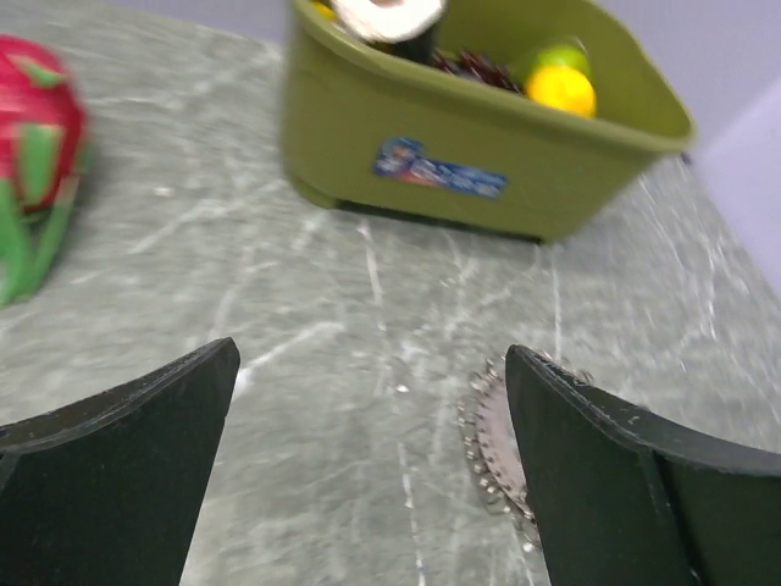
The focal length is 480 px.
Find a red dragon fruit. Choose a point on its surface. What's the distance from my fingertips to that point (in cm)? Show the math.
Where the fingertips would meet: at (369, 352), depth ≈ 14.9 cm
Red dragon fruit: at (42, 110), depth ≈ 30.2 cm
Ahead = object depth - fingertip depth = 30.2 - 14.9 = 15.3 cm
Right of the fingertips ≈ -21.6 cm
Down from the fingertips ≈ -13.6 cm
Distance = √(ahead² + right² + down²) = √(15.3² + (-21.6)² + (-13.6)²) = 29.8 cm
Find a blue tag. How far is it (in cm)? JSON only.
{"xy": [403, 161], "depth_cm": 39.5}
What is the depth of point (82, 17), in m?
0.488
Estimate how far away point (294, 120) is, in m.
0.391
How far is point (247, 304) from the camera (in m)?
0.367
